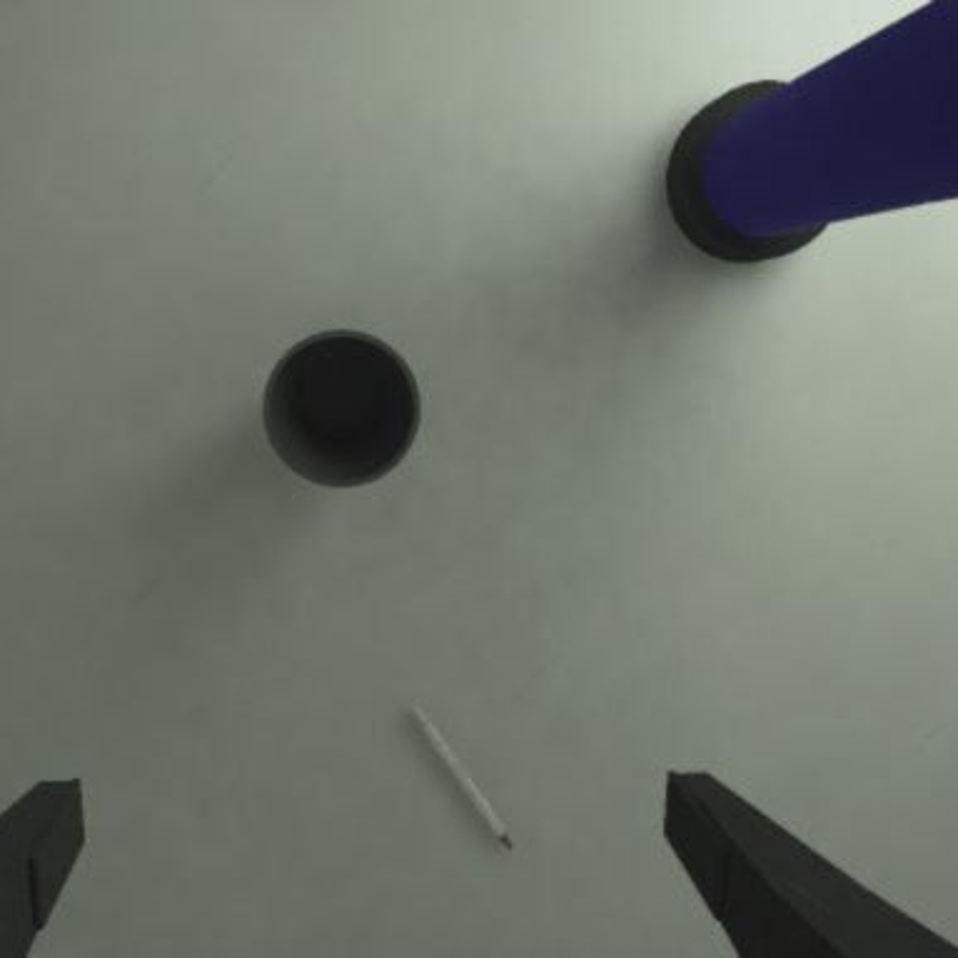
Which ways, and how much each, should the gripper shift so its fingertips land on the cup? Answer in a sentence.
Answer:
My fingers reach the cup once I move 6 mm left, 13 mm up and 365 mm forward.
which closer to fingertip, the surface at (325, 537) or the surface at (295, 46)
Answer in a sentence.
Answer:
Of the surface at (325, 537) and the surface at (295, 46), the manipulator's fingertips sit nearer to the surface at (325, 537).
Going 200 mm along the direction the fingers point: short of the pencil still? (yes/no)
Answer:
yes
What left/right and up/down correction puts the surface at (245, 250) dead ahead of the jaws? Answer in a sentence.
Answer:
For a straight-on approach to the surface at (245, 250), shift the end effector 57 mm left and 97 mm up.
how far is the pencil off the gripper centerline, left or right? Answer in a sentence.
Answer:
Compared with the fingertips, the pencil sits off to the side by 64 mm right.
